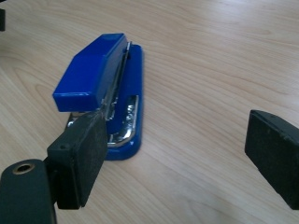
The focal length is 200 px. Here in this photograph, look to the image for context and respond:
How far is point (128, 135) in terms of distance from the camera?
0.15 m

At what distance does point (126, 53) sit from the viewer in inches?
7.93

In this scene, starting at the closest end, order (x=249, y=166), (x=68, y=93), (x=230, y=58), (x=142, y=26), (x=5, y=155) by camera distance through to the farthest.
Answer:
(x=68, y=93) < (x=249, y=166) < (x=5, y=155) < (x=230, y=58) < (x=142, y=26)

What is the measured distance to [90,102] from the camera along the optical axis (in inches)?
4.27

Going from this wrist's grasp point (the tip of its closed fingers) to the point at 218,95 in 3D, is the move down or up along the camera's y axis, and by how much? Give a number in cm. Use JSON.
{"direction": "up", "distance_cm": 2.1}

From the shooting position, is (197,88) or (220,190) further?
(197,88)

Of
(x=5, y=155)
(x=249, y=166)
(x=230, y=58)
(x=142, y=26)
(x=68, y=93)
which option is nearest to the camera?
(x=68, y=93)

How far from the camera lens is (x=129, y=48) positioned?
213 millimetres

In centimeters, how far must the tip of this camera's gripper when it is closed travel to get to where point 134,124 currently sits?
5.0

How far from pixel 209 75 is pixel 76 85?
0.13m

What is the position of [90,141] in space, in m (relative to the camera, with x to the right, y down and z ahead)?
(-0.022, 0.011, 0.079)

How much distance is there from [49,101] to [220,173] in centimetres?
16.5

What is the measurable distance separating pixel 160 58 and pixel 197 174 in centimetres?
13.7

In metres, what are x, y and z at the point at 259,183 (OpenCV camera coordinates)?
(0.072, 0.047, 0.129)

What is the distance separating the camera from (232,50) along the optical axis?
222 millimetres

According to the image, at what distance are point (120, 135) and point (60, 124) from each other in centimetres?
6.4

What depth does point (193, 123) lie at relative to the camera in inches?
6.49

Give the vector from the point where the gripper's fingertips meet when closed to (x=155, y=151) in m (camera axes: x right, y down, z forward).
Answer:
(-0.010, 0.023, 0.040)

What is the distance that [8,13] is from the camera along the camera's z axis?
1.118 ft

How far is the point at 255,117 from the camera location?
0.289 ft

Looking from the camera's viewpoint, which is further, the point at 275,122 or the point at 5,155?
the point at 5,155

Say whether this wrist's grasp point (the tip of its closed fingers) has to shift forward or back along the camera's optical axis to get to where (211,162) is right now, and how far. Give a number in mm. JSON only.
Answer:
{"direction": "forward", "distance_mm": 30}

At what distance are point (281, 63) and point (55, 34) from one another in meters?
0.28

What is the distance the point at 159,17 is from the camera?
286mm

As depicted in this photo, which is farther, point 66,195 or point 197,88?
point 197,88

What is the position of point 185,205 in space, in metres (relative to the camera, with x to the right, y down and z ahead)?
(0.023, 0.059, 0.126)

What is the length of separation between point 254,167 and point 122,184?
0.299 ft
